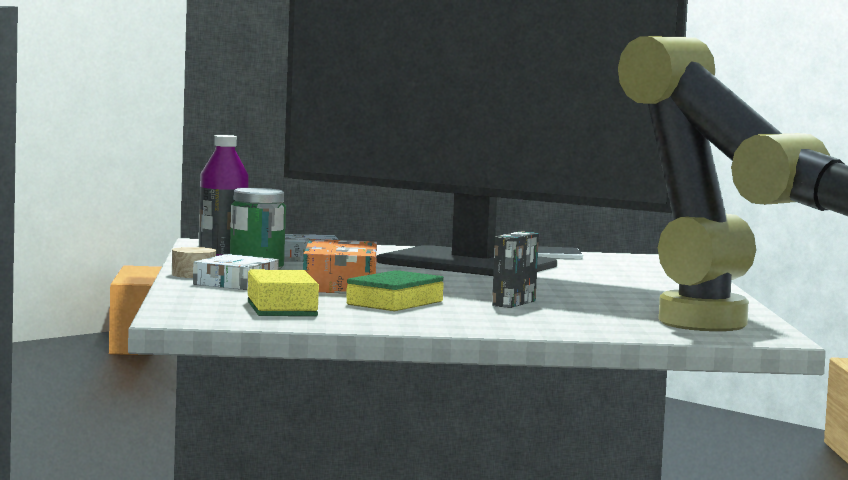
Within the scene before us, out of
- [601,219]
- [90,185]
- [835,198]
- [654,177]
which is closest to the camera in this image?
[835,198]

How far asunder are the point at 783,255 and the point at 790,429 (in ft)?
1.504

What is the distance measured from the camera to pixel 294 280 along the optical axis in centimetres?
239.7

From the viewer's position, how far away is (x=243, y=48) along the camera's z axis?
3.263 meters

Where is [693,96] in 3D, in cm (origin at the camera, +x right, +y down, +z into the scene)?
(31.4, -16.7, 240.6)

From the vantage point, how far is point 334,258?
2567 mm

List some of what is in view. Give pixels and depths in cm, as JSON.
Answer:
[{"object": "sponge", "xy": [282, 293], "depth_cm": 237.6}, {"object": "jar", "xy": [258, 223], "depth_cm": 271.8}]

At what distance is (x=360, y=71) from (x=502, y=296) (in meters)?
0.555

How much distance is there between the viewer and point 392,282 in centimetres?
246.4

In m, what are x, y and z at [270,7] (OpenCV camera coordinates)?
(-0.242, -0.367, 3.257)

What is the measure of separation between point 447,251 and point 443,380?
0.454 metres

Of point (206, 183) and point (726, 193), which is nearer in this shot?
point (206, 183)

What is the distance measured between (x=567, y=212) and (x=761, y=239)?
2.270 meters

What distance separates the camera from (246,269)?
2.564 m

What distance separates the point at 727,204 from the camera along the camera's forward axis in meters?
5.562

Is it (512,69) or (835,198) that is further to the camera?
(512,69)

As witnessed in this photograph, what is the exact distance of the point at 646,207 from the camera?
2.758 m

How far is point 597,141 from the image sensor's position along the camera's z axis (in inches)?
109.48
